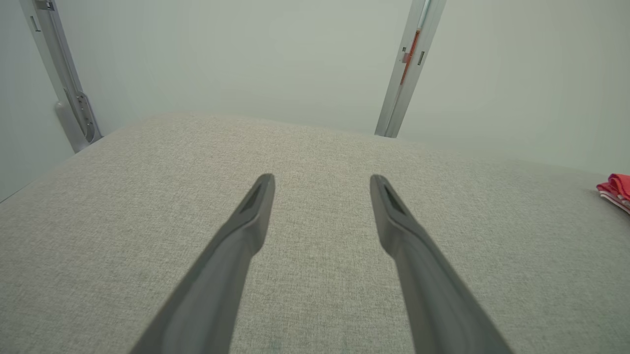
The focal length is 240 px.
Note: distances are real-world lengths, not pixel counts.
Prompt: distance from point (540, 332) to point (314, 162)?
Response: I'd say 28.1 centimeters.

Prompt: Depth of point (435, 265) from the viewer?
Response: The camera is 6.5 centimeters from point (435, 265).

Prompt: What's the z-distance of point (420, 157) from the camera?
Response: Depth: 39.8 centimeters.

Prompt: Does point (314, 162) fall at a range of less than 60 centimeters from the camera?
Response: yes

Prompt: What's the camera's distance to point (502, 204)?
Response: Close to 30.9 centimeters.

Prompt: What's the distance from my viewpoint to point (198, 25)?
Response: It's 63.6 centimeters away.

